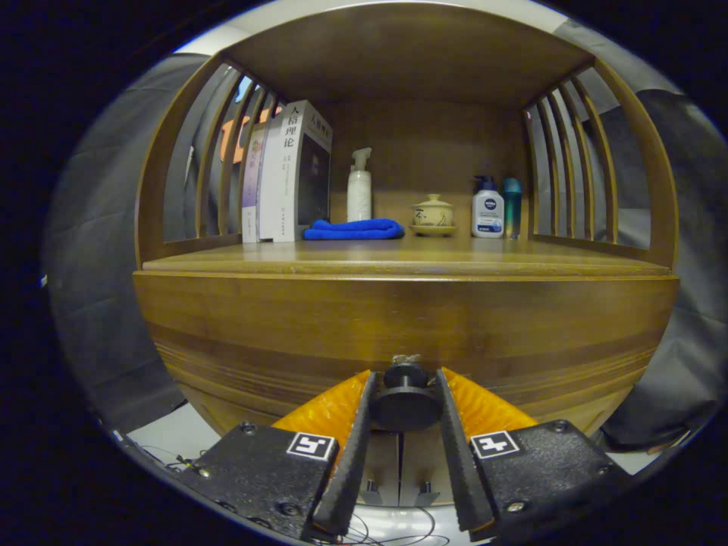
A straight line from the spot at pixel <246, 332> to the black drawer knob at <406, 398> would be 11 centimetres long.
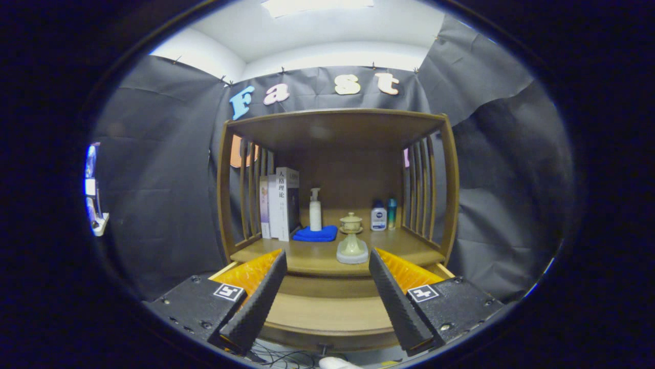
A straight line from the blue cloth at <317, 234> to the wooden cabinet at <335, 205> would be 18 centimetres long.
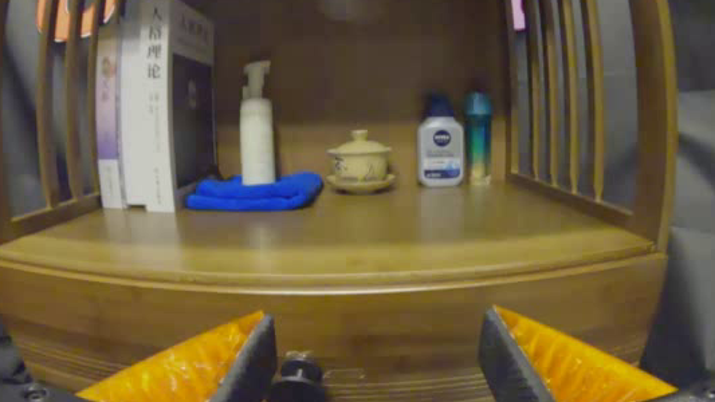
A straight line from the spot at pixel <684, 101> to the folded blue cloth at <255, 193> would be 90 centimetres long.
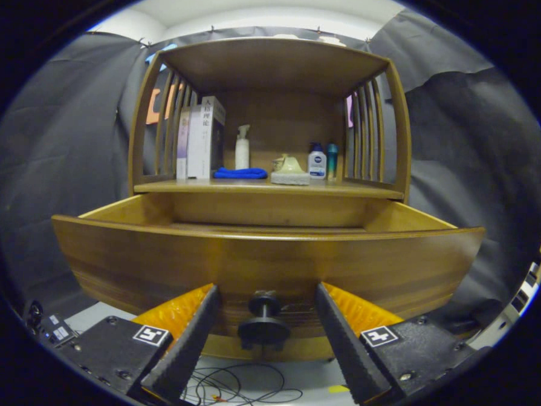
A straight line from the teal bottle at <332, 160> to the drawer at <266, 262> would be 60 centimetres long.
